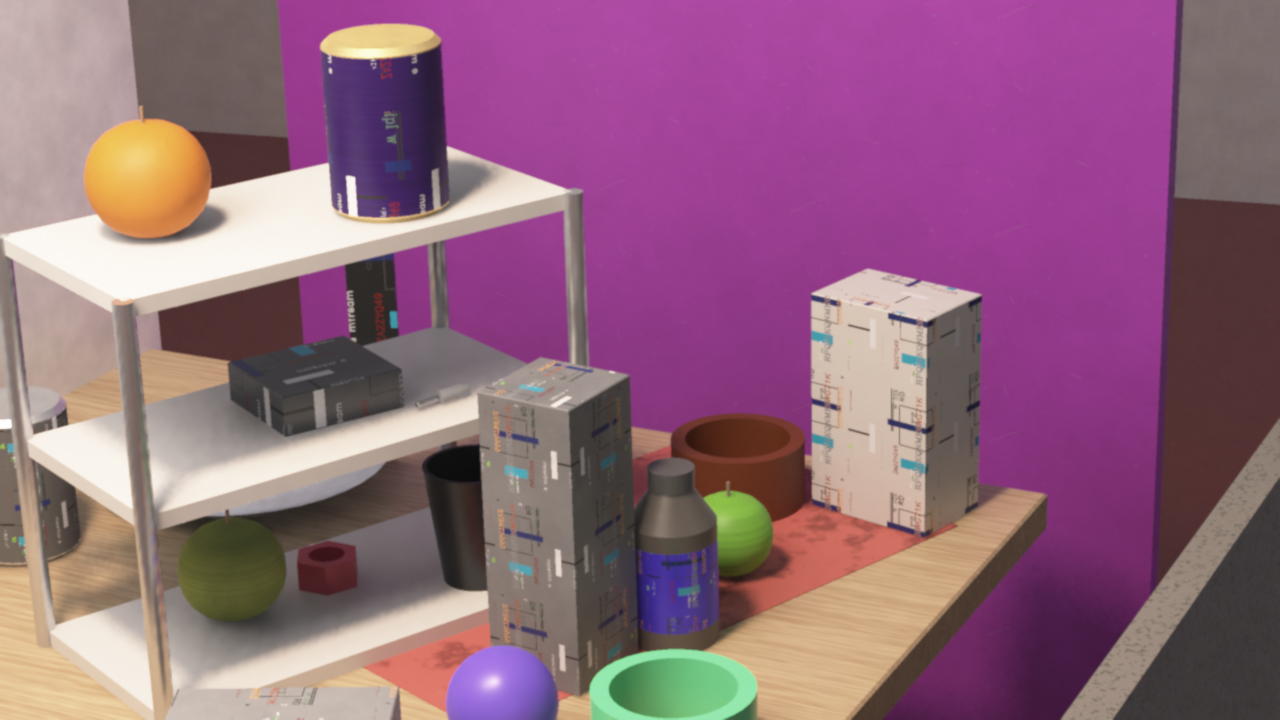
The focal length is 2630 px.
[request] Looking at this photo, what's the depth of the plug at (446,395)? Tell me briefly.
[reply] The plug at (446,395) sits about 1.70 m away.
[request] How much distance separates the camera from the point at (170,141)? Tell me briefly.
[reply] Close to 1.58 m.
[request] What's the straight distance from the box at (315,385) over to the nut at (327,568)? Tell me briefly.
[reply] 0.14 m or so.
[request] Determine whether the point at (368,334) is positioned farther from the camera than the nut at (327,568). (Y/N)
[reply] Y
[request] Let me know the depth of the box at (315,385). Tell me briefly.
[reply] Somewhere near 1.66 m.
